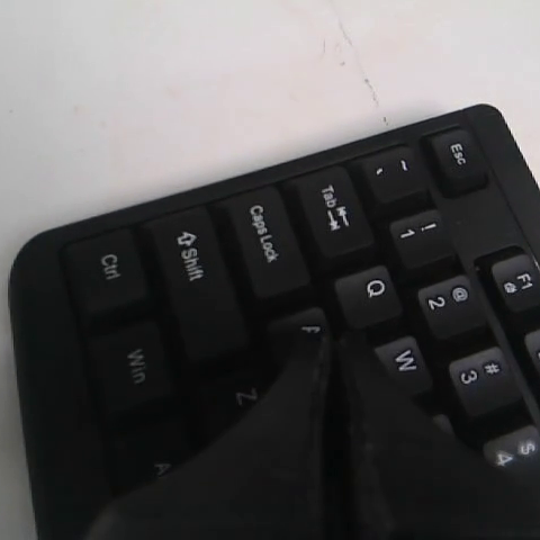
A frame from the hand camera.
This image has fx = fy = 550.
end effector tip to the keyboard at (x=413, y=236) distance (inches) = 1.9
